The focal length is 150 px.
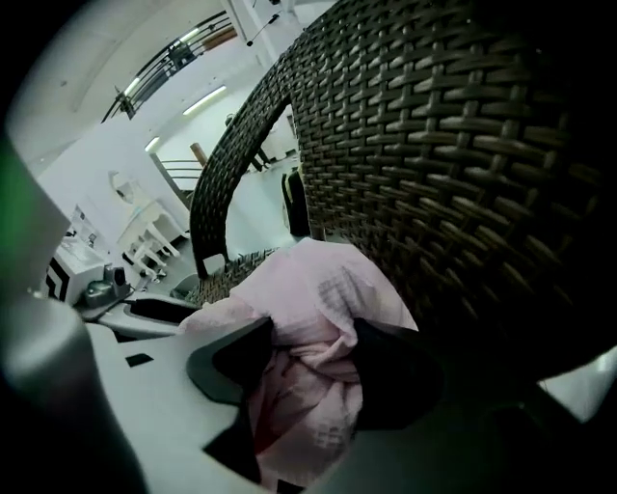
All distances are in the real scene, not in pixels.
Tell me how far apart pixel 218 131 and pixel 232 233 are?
3.578m

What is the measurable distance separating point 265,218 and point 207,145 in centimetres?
375.0

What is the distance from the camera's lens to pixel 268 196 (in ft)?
5.733

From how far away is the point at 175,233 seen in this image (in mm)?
1726

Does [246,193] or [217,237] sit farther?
[246,193]

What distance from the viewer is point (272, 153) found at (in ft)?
10.622

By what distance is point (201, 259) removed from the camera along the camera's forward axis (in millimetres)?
283

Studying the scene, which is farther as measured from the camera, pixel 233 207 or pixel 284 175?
pixel 233 207

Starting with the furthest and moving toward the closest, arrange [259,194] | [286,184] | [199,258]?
[259,194] → [286,184] → [199,258]

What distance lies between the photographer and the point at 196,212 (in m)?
0.249

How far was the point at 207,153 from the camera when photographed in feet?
10.074

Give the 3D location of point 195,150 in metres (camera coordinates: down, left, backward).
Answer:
(-2.012, 2.320, -2.169)

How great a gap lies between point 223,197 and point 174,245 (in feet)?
8.424

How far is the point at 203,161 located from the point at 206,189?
3391 mm

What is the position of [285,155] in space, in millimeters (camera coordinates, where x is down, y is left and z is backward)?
(-2443, 611, -3372)

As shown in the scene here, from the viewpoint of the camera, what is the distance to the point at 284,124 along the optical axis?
121.75 inches

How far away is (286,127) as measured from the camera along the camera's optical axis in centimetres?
314.8
